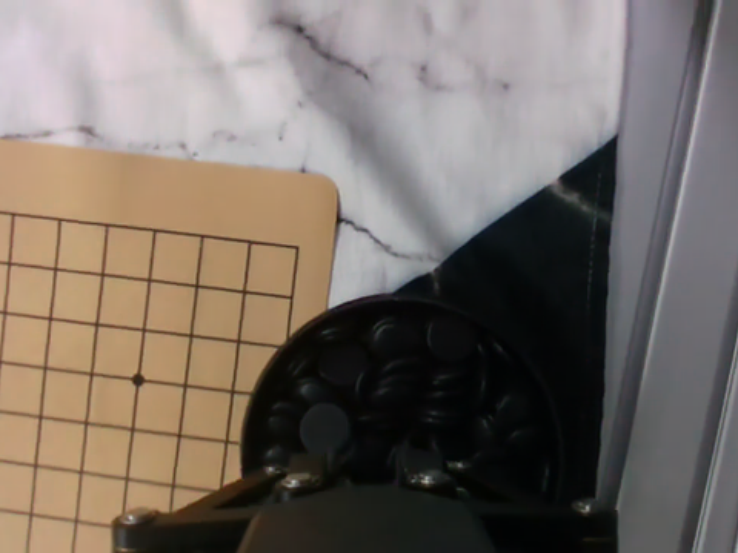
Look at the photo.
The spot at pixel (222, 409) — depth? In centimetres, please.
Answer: 32.9 centimetres.
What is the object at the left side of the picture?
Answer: It is a tan game board marked with a grid of dark lines.
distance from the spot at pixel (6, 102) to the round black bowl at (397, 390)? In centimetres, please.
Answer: 22.6 centimetres.
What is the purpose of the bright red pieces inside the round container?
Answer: The pieces inside the round container are black rather than bright red.
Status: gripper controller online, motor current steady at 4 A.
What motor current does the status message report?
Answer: The status message reports a motor current of 4 A.
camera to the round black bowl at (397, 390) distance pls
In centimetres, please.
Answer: 28.6 centimetres.
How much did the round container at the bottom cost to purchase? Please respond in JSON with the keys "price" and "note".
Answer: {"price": null, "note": "The price cannot be determined from the photo."}
